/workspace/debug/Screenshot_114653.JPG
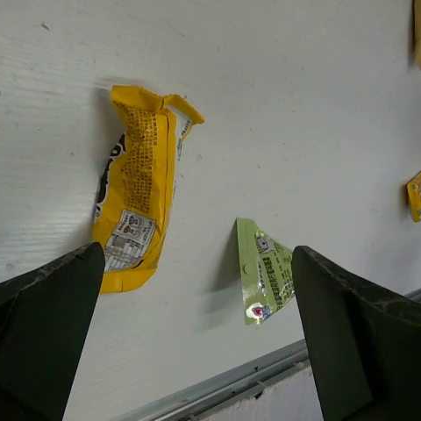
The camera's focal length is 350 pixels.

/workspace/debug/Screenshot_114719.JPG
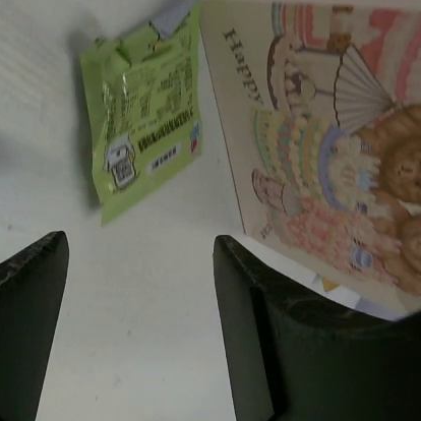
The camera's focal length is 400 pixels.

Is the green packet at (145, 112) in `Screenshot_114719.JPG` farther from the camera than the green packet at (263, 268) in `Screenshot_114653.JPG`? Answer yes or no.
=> No
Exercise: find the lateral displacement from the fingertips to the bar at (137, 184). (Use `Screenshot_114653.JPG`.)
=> 1.4 in left
